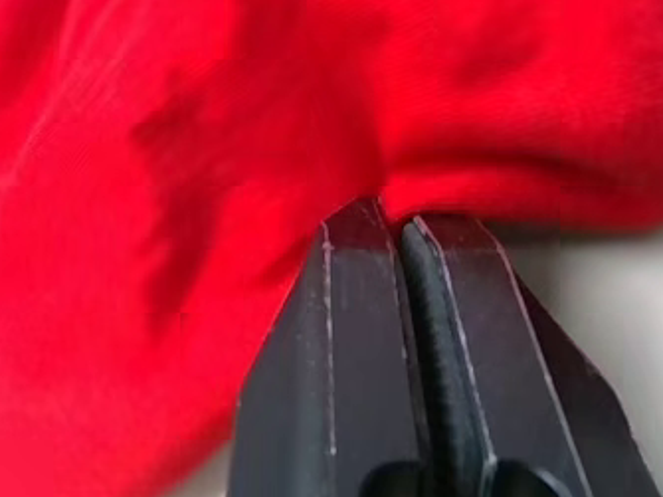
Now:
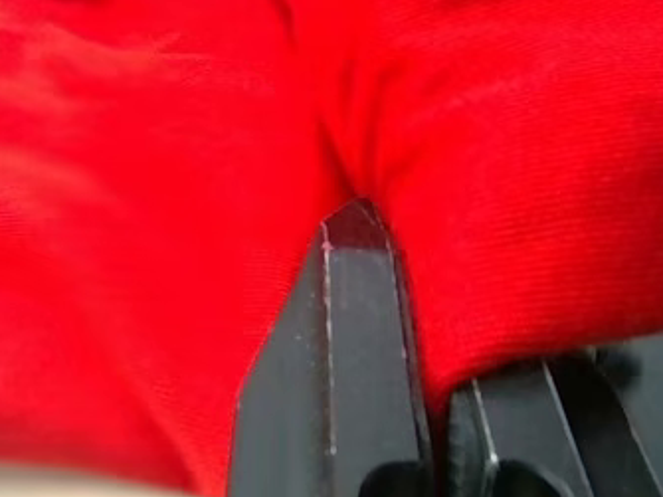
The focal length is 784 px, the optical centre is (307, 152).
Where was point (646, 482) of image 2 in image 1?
on the gripper
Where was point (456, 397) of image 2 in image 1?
on the gripper
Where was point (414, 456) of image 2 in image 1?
on the gripper
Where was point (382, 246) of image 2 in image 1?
on the gripper
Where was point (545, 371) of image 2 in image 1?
on the gripper
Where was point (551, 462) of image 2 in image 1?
on the gripper
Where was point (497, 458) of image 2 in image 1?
on the gripper
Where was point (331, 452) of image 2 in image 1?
on the gripper
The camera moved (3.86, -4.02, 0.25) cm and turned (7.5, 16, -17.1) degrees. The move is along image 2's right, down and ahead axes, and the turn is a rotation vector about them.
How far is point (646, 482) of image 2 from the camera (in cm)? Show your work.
Same point in image 1: it moves with the camera, so can't triangulate
Depth by eye: about 5.9 cm
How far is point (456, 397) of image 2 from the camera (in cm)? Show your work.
Same point in image 1: it moves with the camera, so can't triangulate
Depth by eye: about 6.4 cm
